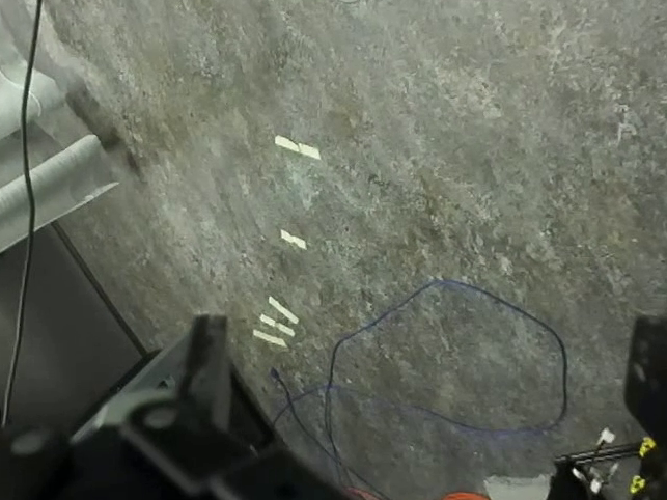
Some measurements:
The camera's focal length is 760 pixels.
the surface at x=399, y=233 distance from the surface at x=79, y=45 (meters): 1.09
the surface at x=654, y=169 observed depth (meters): 1.51
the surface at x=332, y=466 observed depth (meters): 2.63
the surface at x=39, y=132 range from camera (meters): 2.30
